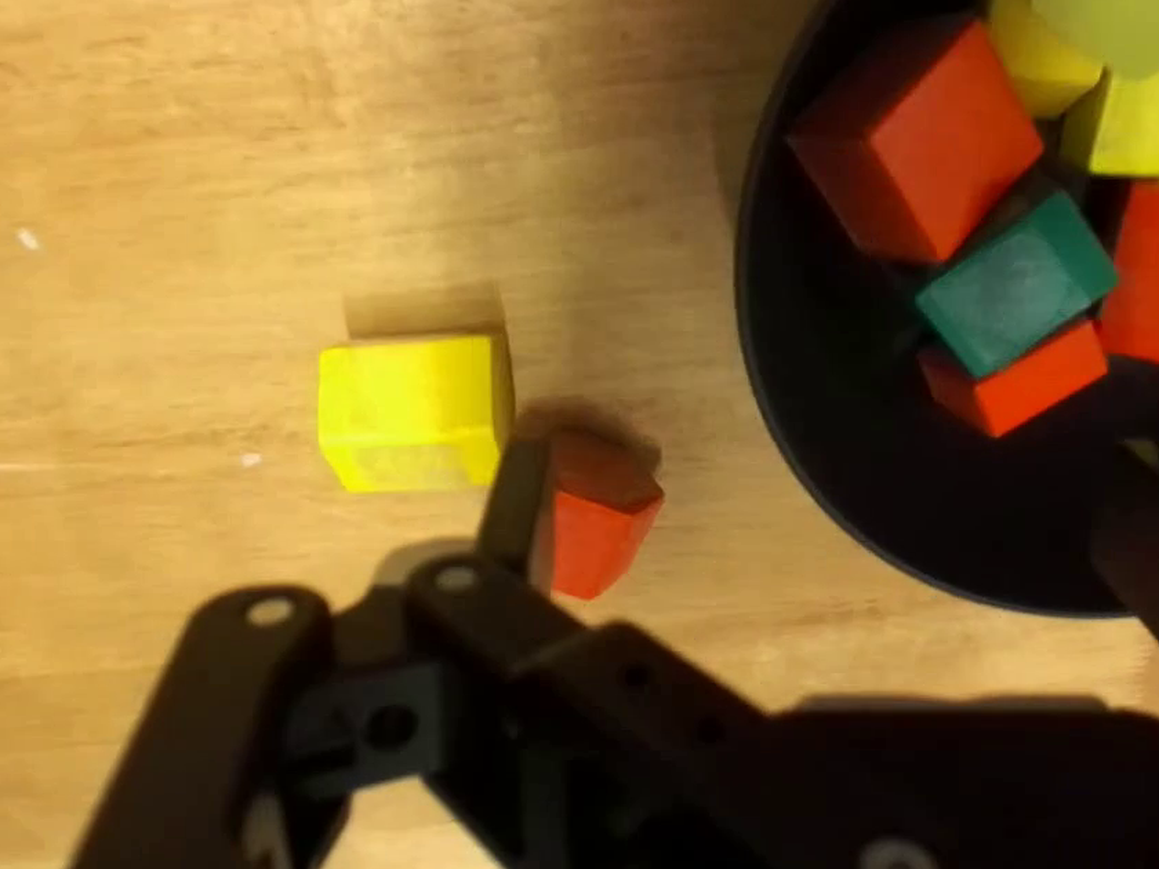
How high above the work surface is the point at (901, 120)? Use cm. roughly 4.7 centimeters
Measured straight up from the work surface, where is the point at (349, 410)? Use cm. roughly 3.6 centimeters
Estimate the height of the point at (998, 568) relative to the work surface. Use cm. roughly 5.8 centimeters
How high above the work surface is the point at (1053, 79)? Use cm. roughly 2.3 centimeters
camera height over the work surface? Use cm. roughly 24.7 centimeters
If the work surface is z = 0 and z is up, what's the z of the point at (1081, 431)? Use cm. roughly 2.5 centimeters
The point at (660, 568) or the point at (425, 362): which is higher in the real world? the point at (425, 362)
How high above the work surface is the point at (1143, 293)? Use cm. roughly 3.6 centimeters
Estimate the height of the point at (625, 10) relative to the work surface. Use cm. roughly 0.0 centimeters
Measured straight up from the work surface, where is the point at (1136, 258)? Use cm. roughly 3.5 centimeters
